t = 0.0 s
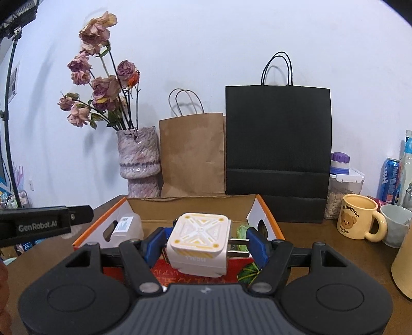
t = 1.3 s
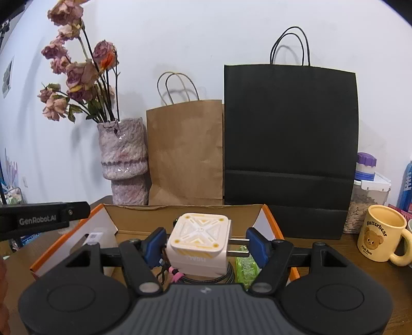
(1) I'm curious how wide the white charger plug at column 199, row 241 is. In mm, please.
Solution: 39 millimetres
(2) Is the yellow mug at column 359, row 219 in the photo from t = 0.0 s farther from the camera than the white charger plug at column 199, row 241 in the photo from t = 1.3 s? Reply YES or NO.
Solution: YES
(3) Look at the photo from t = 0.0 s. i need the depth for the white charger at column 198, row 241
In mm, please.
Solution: 118 millimetres
